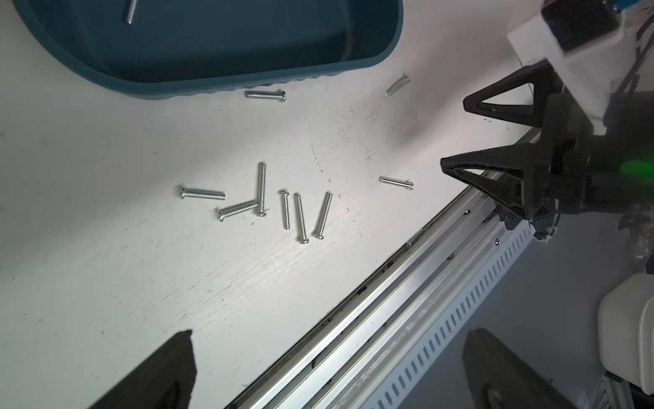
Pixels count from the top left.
The spot at [355, 143] lies at roughly 0.291 meters from the camera.
Looking through the camera, the spot at [104, 55] is about 0.193 meters away.
The spot at [171, 98] has a depth from the camera of 0.215 meters.
The distance between the lens and the spot at [384, 152] is 0.308 meters.
